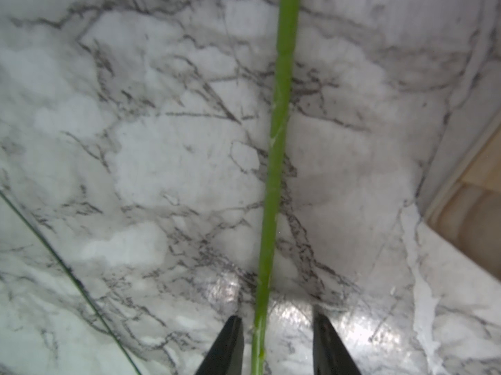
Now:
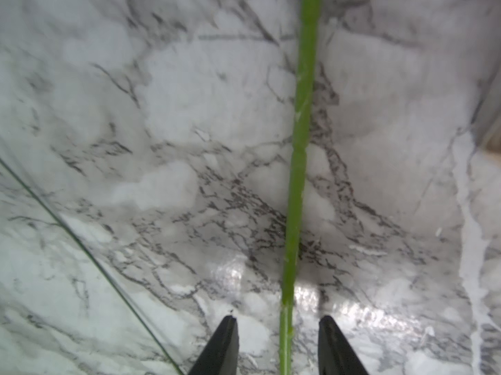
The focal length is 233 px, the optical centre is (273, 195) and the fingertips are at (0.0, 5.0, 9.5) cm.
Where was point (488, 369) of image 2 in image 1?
out of view
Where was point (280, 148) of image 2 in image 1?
[244, 213]
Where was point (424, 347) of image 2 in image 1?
out of view
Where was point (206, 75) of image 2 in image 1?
[173, 146]
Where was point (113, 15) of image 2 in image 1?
[84, 89]
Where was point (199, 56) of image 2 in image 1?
[167, 129]
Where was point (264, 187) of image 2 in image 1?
[230, 248]
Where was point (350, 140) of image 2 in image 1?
[309, 208]
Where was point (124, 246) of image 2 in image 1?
[95, 299]
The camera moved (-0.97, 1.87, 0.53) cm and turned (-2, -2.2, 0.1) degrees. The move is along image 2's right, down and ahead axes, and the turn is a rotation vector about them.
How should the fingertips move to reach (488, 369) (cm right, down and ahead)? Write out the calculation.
Same point in image 1: out of view, so can't triangulate
Depth ≈ 9.5 cm
Right of the camera ≈ 8.8 cm
Down from the camera ≈ 6.7 cm
Offset = (right, down, depth) - fingertips = (8.8, 6.7, 9.5) - (0.0, 5.0, 9.5) = (8.8, 1.7, 0.0) cm
Would closing now pinch that exact spot? no
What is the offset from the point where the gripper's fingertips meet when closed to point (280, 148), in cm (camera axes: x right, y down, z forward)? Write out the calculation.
Same point in image 1: (244, 213)
Lens distortion: small
With the camera's turn undone = (244, 213) rotated by (2, 2.2, -0.1) degrees = (253, 205)
Shift in y = 205 - 148 = 57 px
Pixels from centre = 205 - 195 = 10 px
Depth = (focal length * move down - pixels from centre * move ahead) / shift = (233 * 1.87 - 10 * 0.53) / 57 = (435.71 - 5.3) / 57 = 430.41 / 57 = 7.6 cm
Right of the camera = (x - centre x) * depth / focal length = (280 - 273) * 7.6 / 233 = 0.2 cm
Down from the camera = (y - centre y) * depth / focal length = (148 - 195) * 7.6 / 233 = -1.5 cm
Offset = (right, down, depth) - fingertips = (0.2, -1.5, 7.6) - (0.0, 5.0, 9.5) = (0.2, -6.5, -1.9) cm
Would closing now pinch that exact spot? no
